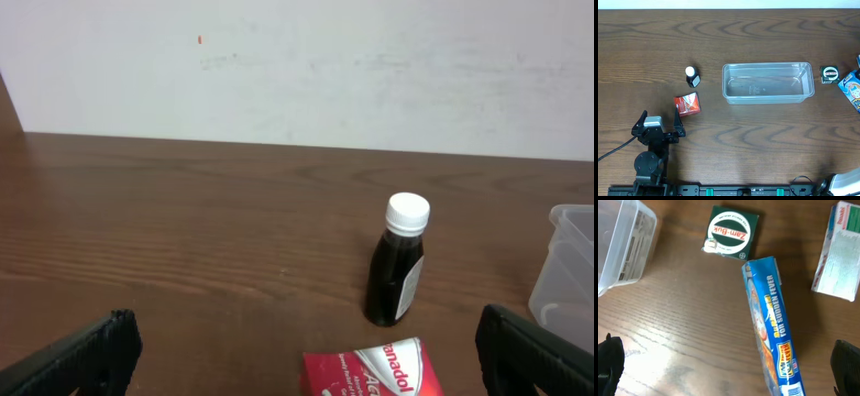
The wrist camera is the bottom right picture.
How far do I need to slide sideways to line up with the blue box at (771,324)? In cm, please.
4.2cm to the right
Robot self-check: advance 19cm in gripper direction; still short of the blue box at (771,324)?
no
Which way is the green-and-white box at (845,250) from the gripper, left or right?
right
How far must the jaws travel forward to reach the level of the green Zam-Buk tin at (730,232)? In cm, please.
roughly 20.6cm
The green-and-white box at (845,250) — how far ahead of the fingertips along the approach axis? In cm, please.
roughly 18.2cm
